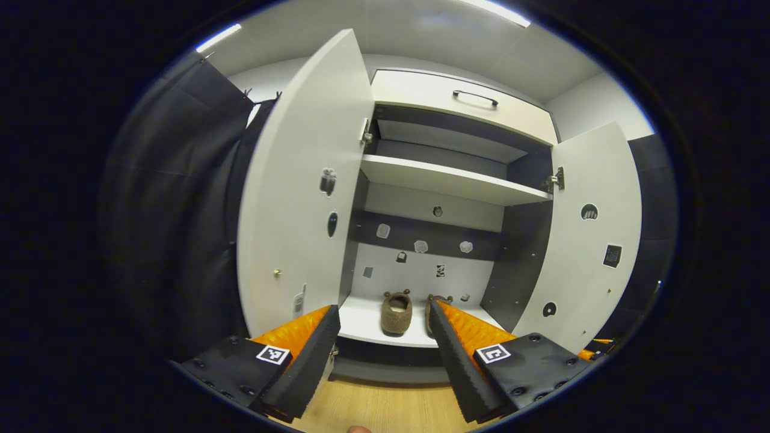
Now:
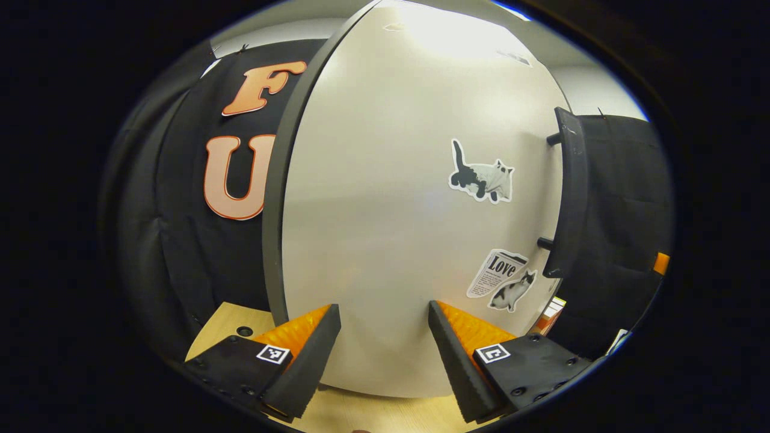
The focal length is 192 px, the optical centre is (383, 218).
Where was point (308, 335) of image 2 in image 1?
on the gripper
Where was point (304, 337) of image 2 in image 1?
on the gripper
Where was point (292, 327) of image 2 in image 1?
on the gripper
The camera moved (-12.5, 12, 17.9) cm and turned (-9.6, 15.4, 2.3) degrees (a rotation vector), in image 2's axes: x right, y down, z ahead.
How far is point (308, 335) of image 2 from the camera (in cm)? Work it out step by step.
In image 1: it moves with the camera, so can't triangulate
Depth ~ 8.9 cm
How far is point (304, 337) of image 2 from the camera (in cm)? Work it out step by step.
In image 1: it moves with the camera, so can't triangulate
Depth ~ 8.7 cm
